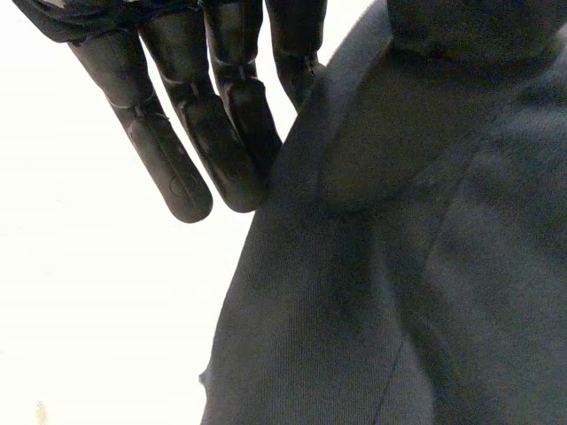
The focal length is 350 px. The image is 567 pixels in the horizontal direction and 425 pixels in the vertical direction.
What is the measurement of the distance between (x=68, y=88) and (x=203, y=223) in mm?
324

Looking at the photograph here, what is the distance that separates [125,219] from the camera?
629 millimetres

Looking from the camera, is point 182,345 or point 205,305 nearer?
point 182,345

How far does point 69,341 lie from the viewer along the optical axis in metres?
0.50

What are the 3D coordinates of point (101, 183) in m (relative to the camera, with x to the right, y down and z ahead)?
(-0.319, -0.056, 0.602)

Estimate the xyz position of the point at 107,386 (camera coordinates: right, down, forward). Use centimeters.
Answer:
(-19.5, 18.9, 38.1)

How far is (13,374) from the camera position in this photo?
0.43 metres

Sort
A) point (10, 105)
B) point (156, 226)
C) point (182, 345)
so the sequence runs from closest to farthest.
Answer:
point (182, 345) → point (10, 105) → point (156, 226)

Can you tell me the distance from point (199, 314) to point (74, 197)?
0.30 metres

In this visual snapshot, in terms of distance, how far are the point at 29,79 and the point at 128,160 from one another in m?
0.18

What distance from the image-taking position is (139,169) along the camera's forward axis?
0.63 meters

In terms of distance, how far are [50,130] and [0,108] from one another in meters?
0.07

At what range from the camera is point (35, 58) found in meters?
0.54

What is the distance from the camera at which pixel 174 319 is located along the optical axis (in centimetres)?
51.6

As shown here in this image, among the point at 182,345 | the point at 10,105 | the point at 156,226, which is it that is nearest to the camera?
the point at 182,345

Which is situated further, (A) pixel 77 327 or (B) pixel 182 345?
(A) pixel 77 327

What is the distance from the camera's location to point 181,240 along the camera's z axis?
0.68 meters

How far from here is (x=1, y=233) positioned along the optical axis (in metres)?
0.54

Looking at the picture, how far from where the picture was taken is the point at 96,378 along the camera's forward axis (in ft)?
1.31

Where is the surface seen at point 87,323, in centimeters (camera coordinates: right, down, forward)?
(-31.5, 17.3, 55.2)

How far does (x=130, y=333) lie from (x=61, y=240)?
22.2 cm

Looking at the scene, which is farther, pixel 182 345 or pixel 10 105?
pixel 10 105

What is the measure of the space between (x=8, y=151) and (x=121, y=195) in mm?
173
